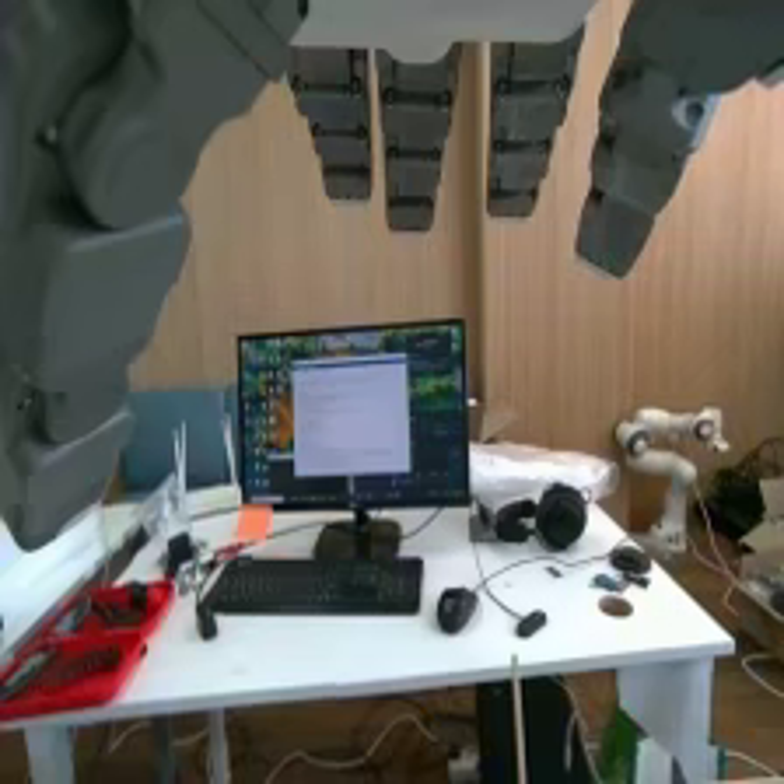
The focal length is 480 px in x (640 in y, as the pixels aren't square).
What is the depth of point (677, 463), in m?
2.56
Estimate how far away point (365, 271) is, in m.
2.80
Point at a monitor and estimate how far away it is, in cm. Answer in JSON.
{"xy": [362, 421], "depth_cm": 112.8}
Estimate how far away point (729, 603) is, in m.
2.27
